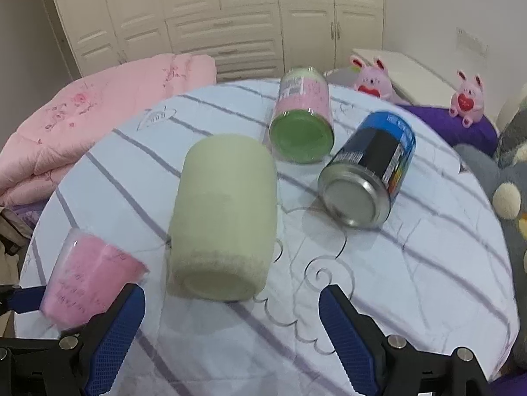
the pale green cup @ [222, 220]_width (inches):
2.8
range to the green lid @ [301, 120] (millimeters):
238
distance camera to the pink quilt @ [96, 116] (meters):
0.848
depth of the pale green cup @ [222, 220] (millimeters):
160
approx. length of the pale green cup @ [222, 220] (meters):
0.122
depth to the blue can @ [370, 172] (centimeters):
17.2
